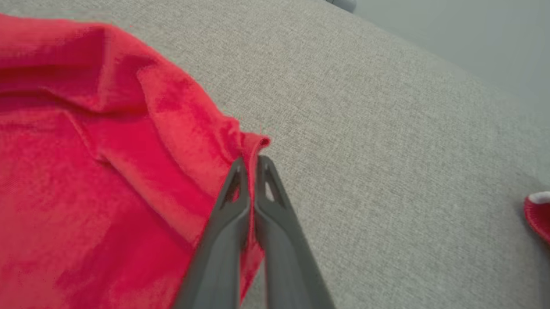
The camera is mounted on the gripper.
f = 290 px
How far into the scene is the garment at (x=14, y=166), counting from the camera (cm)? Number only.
11.5
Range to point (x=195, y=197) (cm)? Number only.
12.3
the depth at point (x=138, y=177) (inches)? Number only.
4.9
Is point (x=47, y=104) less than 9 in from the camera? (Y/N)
Y
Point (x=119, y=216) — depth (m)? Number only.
0.119
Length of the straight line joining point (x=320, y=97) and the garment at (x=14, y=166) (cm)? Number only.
17.3
